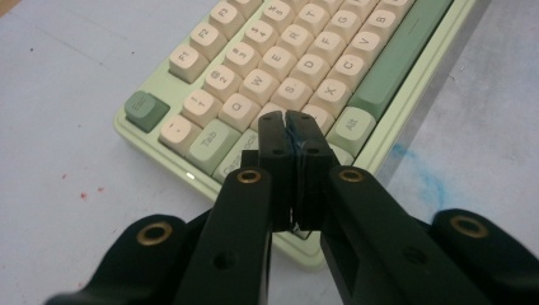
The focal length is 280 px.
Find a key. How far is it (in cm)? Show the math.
Pixel: (280, 89)
Opposite edges: (284, 107), (301, 81)
Size in pixels = sqrt((301 - 284)^2 + (107 - 81)^2) = 31 px
True size: about 1.7 cm
Depth = focal length * true size / size in pixels = 280 * 1.7 / 31 = 15.4 cm
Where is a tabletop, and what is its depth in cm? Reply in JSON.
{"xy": [420, 172], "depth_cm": 14.9}
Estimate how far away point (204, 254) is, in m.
0.053
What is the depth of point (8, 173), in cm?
19.4
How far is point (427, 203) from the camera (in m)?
0.142
